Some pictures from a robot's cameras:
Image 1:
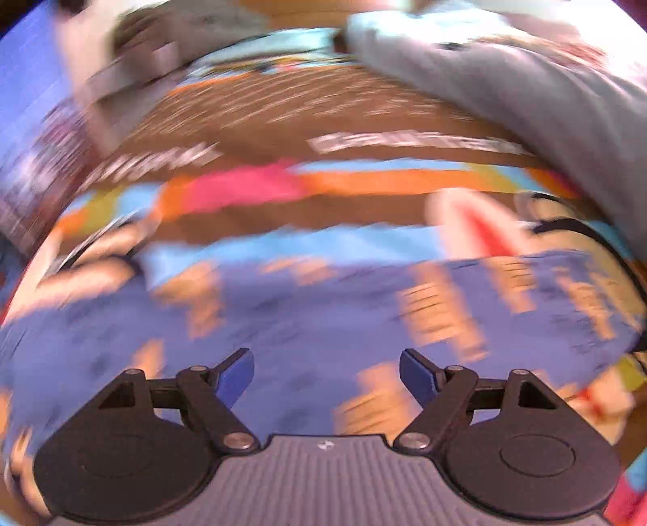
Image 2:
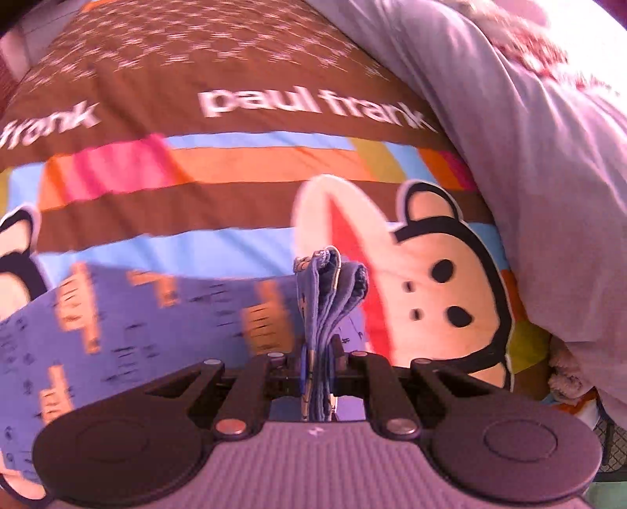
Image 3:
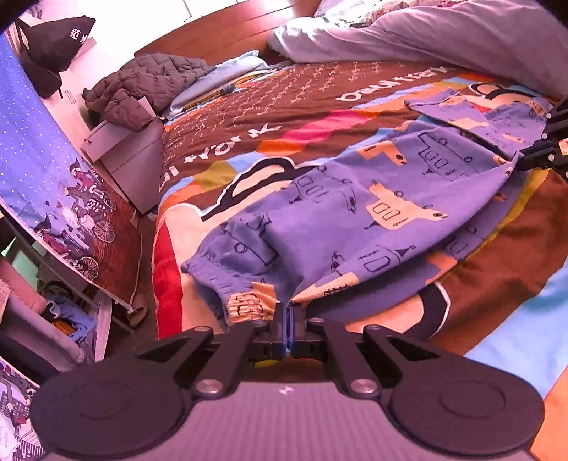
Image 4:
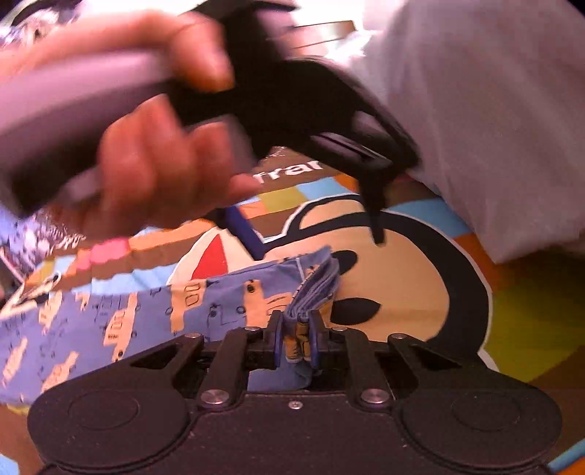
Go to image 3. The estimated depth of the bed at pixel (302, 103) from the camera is sixty-two centimetres.
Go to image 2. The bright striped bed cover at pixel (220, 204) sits thirty-one centimetres from the camera.
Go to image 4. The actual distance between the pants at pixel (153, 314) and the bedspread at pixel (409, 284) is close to twenty-six centimetres.
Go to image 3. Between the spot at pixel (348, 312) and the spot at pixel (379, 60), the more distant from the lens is the spot at pixel (379, 60).
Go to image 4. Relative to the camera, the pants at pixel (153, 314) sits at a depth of twenty-six centimetres.
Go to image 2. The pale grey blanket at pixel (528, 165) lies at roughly thirty centimetres from the camera.
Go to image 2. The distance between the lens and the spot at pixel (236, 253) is thirty centimetres.
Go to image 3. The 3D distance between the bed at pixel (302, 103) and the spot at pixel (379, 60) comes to forty-five centimetres.
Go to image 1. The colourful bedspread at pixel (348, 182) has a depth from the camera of thirty-seven centimetres.
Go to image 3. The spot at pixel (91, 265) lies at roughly sixty-seven centimetres from the camera.
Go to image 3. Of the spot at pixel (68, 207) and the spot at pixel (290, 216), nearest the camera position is the spot at pixel (290, 216).
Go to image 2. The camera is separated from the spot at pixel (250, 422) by six centimetres.
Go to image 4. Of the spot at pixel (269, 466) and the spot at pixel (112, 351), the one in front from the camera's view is the spot at pixel (269, 466).
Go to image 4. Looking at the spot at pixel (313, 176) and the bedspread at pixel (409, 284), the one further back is the spot at pixel (313, 176).
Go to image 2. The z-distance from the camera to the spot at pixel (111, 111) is thirty-one centimetres.
